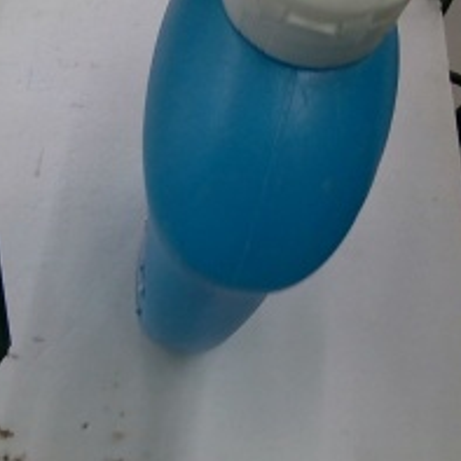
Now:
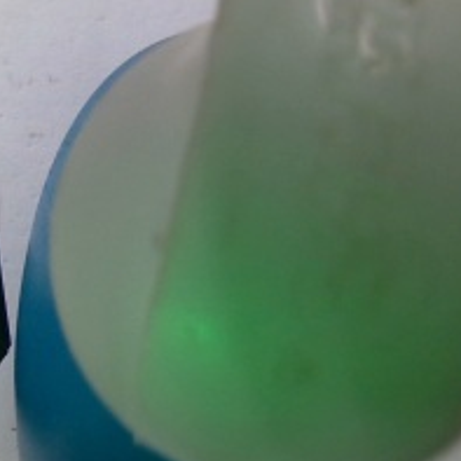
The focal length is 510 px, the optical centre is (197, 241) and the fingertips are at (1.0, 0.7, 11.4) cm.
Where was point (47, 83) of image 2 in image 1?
[90, 67]
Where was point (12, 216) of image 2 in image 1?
[52, 165]
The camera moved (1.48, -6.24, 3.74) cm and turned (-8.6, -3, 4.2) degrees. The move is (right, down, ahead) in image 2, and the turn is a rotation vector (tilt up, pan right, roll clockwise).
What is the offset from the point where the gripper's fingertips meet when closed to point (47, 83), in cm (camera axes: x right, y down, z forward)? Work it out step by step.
Match in image 1: (90, 67)
Lens distortion: small
Corrected for the turn = (90, 67) rotated by (8.6, 3, -4.2) degrees = (96, -13)
Parallax in y = -13 - 83 = -96 px
Pixels from centre = -13 - 241 = -254 px
Depth = (focal length * move down - pixels from centre * move ahead) / parallax = (510 * (-6.24) - (-254) * 3.74) / (-96) = (-3182.4 - (-949.96)) / (-96) = -2232.44 / (-96) = 23.3 cm
Right of the camera = (x - centre x) * depth / focal length = (47 - 197) * 23.3 / 510 = -6.9 cm
Down from the camera = (y - centre y) * depth / focal length = (83 - 241) * 23.3 / 510 = -7.2 cm
Offset = (right, down, depth) - fingertips = (-6.9, -7.2, 23.3) - (1.0, 0.7, 11.4) = (-7.9, -7.9, 11.9) cm
If I closed now, would that point be between the fingertips? no
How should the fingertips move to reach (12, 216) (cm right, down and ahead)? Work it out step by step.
Match in image 1: (52, 165)
Lens distortion: small
Corrected for the turn = (52, 165) rotated by (8.6, 3, -4.2) degrees = (68, 96)
Parallax in y = 96 - 216 = -120 px
Pixels from centre = 96 - 241 = -145 px
Depth = (focal length * move down - pixels from centre * move ahead) / parallax = (510 * (-6.24) - (-145) * 3.74) / (-120) = (-3182.4 - (-542.3)) / (-120) = -2640.1 / (-120) = 22.0 cm
Right of the camera = (x - centre x) * depth / focal length = (12 - 197) * 22.0 / 510 = -8.0 cm
Down from the camera = (y - centre y) * depth / focal length = (216 - 241) * 22.0 / 510 = -1.1 cm
Offset = (right, down, depth) - fingertips = (-8.0, -1.1, 22.0) - (1.0, 0.7, 11.4) = (-9.0, -1.8, 10.6) cm
If I closed now, would that point be between the fingertips? no
